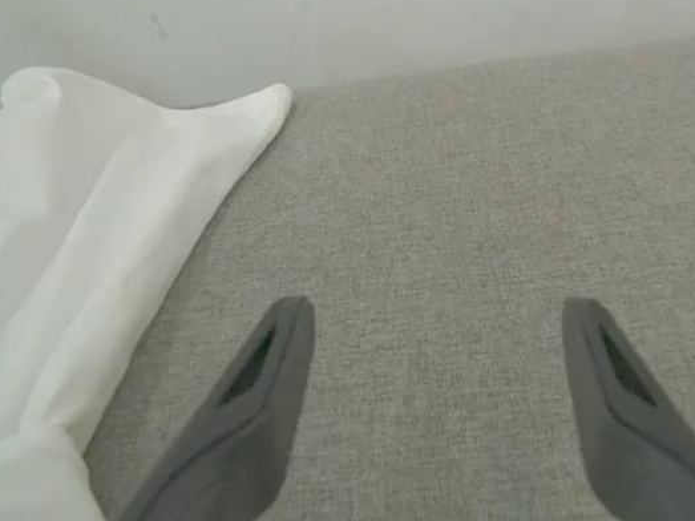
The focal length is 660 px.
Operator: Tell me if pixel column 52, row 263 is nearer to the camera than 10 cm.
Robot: No.
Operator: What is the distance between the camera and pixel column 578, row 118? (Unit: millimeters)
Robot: Around 278 mm.
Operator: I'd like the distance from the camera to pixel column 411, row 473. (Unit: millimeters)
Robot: Around 171 mm.
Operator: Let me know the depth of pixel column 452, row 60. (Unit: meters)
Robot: Around 0.495 m.
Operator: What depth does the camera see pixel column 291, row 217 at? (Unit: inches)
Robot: Around 10.3 in.
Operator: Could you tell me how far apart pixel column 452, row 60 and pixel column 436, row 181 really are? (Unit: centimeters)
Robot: Around 26.8 cm.
